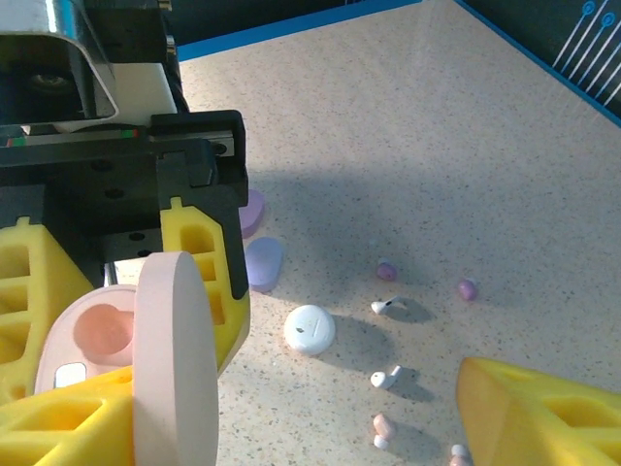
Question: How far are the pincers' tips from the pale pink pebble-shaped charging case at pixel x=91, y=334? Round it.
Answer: I'd put it at 3 in.

